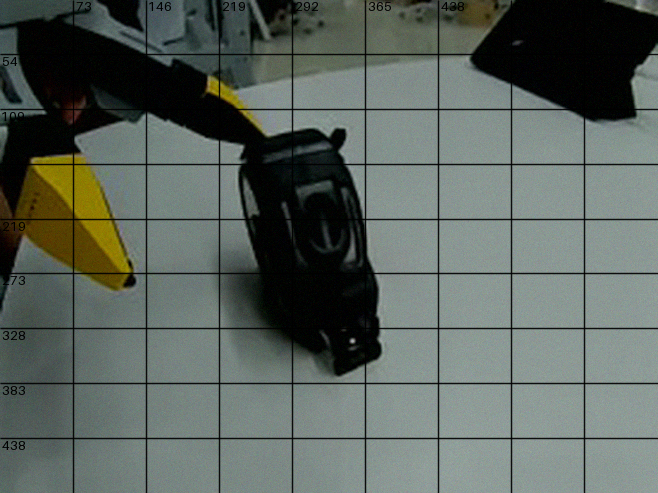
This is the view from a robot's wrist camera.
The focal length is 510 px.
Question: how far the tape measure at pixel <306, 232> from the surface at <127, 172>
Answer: 11.1 inches

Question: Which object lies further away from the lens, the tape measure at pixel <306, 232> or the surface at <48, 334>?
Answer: the surface at <48, 334>

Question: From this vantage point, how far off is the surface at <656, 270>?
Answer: 10.3 inches

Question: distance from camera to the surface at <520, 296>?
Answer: 10.1 inches

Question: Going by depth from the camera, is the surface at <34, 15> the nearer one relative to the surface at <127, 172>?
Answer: yes

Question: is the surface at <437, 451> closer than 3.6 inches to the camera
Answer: no

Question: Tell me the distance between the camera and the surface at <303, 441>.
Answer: 7.8 inches

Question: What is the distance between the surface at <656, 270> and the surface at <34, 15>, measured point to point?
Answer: 14.2 inches

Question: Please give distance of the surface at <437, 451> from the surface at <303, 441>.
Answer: 2.1 inches

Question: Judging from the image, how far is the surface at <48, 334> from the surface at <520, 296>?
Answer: 10.6 inches

